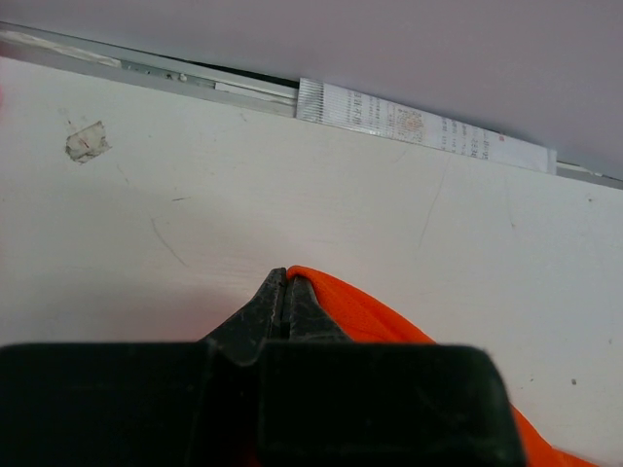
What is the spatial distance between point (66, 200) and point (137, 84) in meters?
0.109

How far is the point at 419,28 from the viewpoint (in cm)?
28.0

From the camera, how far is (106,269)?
24.4cm

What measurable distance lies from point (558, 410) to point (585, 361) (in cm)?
6.3

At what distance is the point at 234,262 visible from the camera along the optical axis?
10.80 inches

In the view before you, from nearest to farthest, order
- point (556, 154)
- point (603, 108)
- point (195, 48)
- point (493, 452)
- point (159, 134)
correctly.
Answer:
point (493, 452), point (159, 134), point (195, 48), point (603, 108), point (556, 154)

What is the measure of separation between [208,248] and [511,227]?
296 mm

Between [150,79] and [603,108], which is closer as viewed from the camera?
[150,79]

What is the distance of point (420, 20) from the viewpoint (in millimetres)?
272

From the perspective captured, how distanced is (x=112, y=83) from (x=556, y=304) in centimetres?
44.2

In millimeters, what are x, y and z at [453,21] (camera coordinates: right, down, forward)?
(107, -155, 272)

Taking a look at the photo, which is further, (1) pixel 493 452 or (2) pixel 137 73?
(2) pixel 137 73

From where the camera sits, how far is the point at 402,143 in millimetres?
351

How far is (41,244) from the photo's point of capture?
9.20 inches

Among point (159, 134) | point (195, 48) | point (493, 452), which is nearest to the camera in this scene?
point (493, 452)

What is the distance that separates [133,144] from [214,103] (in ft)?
0.226

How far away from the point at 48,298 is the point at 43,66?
156 mm

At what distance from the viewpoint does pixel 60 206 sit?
9.51 inches

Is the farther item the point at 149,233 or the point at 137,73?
the point at 137,73

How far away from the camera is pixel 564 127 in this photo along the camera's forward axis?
0.405 metres

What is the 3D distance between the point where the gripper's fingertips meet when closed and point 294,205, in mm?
156

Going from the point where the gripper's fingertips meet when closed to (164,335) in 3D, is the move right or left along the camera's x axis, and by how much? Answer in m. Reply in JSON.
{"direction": "left", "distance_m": 0.085}

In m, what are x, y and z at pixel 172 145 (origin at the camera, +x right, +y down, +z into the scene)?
(-0.095, -0.066, 0.276)

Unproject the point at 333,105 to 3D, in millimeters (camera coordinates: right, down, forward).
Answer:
(27, -120, 347)

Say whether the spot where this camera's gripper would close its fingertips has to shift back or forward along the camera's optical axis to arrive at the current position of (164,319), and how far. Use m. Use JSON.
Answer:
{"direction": "forward", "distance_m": 0.100}

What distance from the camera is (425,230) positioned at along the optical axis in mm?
341

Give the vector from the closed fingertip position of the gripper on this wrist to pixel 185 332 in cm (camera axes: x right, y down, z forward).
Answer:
(-7.3, 4.6, 10.3)
